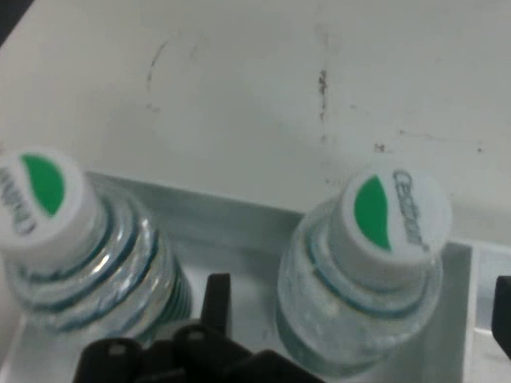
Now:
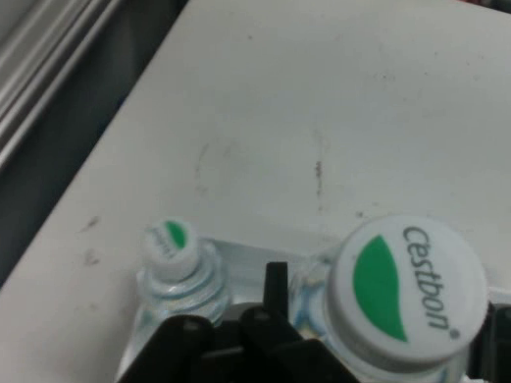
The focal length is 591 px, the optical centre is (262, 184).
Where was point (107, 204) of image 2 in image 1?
[14, 128]
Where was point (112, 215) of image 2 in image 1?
[20, 144]
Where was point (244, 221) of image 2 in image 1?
[213, 155]
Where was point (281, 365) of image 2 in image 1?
on the gripper
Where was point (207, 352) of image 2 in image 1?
on the gripper
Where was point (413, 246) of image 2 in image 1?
moved
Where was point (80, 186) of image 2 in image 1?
out of view
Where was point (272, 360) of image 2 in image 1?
on the gripper
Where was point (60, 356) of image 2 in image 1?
out of view
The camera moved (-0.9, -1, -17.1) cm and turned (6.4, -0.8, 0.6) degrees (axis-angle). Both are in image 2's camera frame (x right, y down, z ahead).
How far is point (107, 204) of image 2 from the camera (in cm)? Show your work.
Same point in image 1: (14, 128)
Lens distortion: small
With the camera's turn undone = (14, 128) rotated by (-6.4, 0.8, -0.6) degrees = (24, 197)
Shift in x = 24 - 107 = -83 px
Pixels from centre = 24 - 262 = -238 px
Depth = (focal length * move right - pixels from centre * move ahead) / shift = (591 * (-0.9) - (-238) * (-17.1)) / (-83) = (-531.9 - 4069.8) / (-83) = -4601.7 / (-83) = 55.4 cm
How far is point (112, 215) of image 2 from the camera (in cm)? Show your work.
Same point in image 1: (20, 144)
Lens distortion: small
With the camera's turn undone = (20, 144) rotated by (-6.4, 0.8, -0.6) degrees = (30, 213)
Shift in x = 30 - 112 = -82 px
Pixels from centre = 30 - 262 = -232 px
Depth = (focal length * move right - pixels from centre * move ahead) / shift = (591 * (-0.9) - (-232) * (-17.1)) / (-82) = (-531.9 - 3967.2) / (-82) = -4499.1 / (-82) = 54.9 cm
